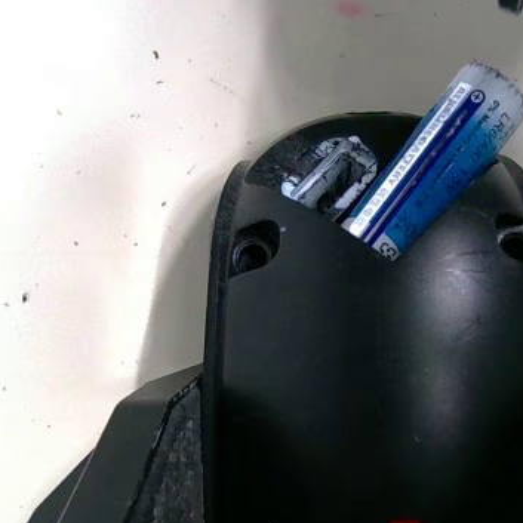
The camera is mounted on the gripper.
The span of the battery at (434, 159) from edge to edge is 12 mm.
